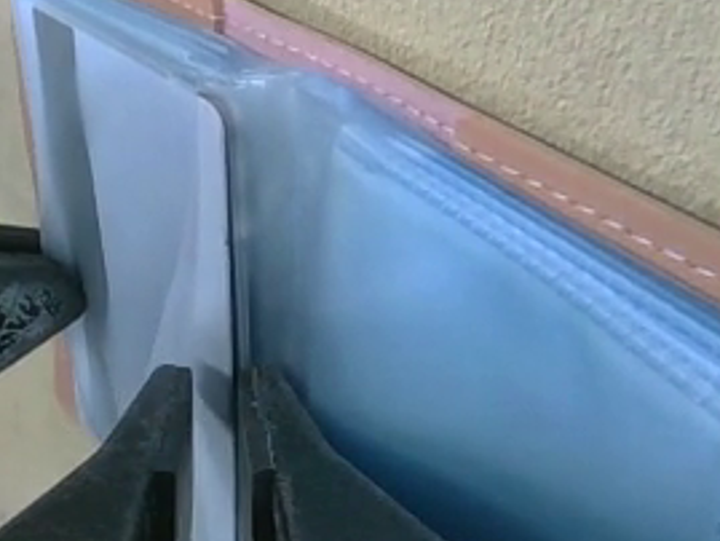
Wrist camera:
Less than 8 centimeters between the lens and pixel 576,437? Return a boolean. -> False
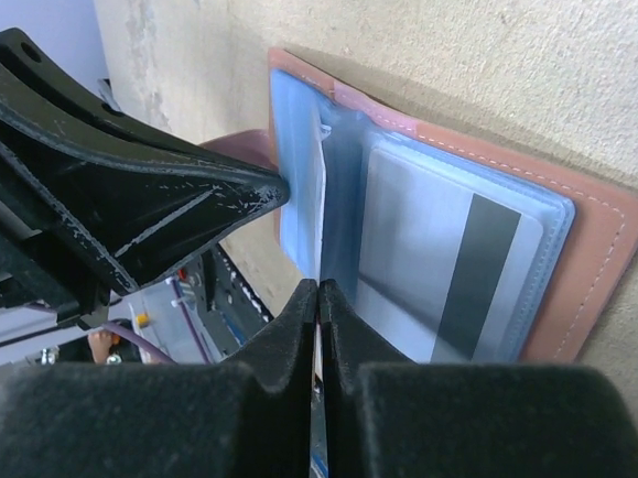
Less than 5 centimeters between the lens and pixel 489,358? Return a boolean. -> False
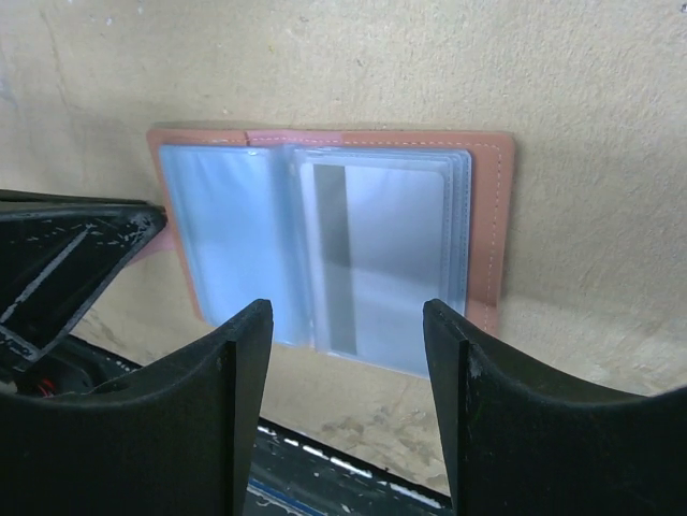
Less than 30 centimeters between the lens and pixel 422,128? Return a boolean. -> True
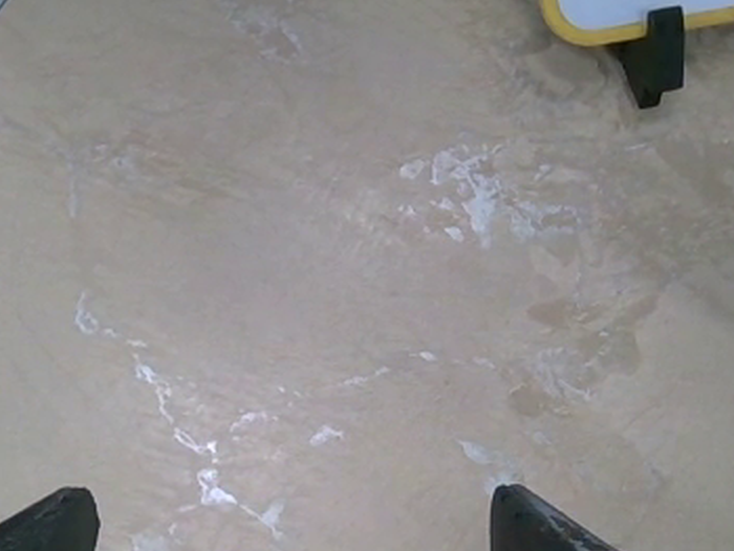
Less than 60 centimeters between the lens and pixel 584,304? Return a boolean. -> True
